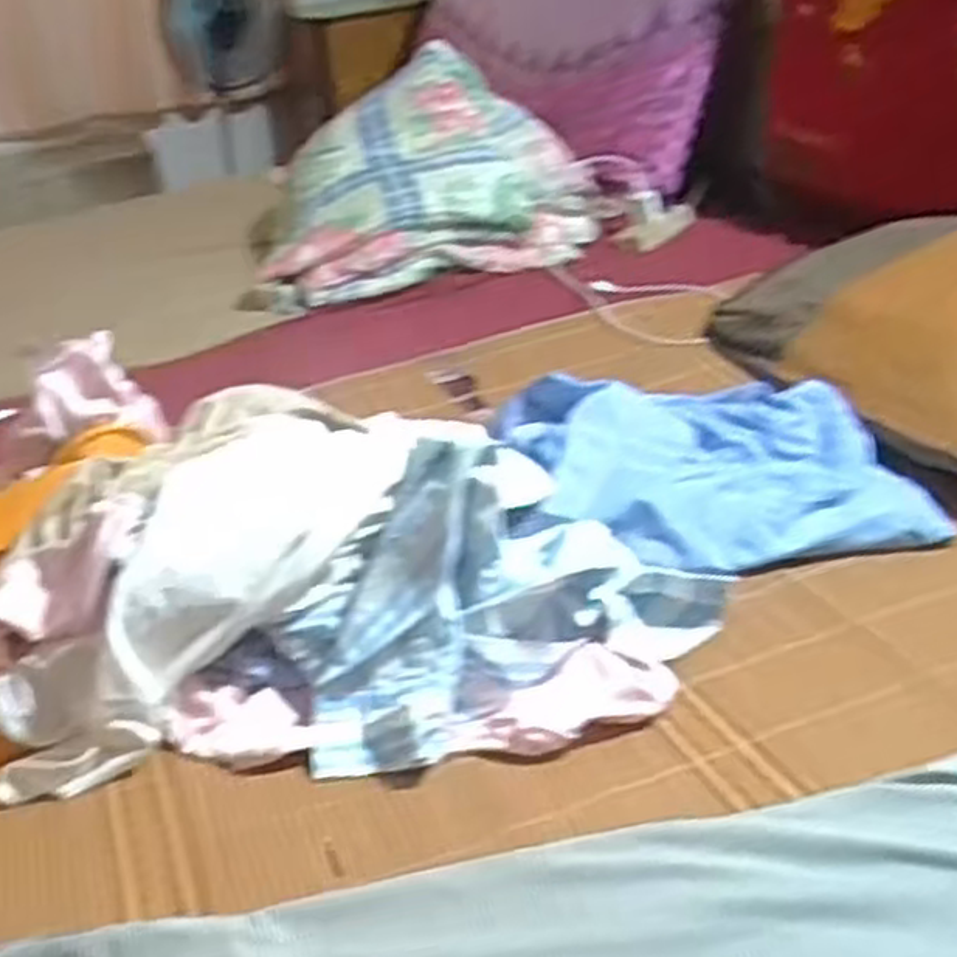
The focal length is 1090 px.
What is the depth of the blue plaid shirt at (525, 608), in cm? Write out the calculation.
Opposite edges: (263, 629), (718, 629)
Actual span ~ 32.0 cm
Span in the image = 718 - 263 = 455 px
Depth = focal length * actual span / span in the image = 1090 * 32.0 / 455 = 76.7 cm
